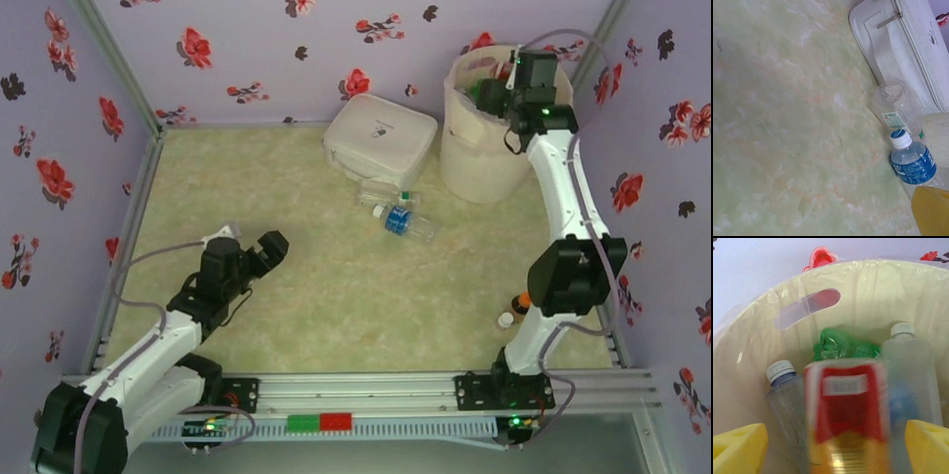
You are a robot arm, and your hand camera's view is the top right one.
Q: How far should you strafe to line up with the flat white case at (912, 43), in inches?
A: 6.3 in to the right to line up with the flat white case at (912, 43).
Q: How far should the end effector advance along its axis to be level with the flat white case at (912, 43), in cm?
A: Approx. 27.8 cm.
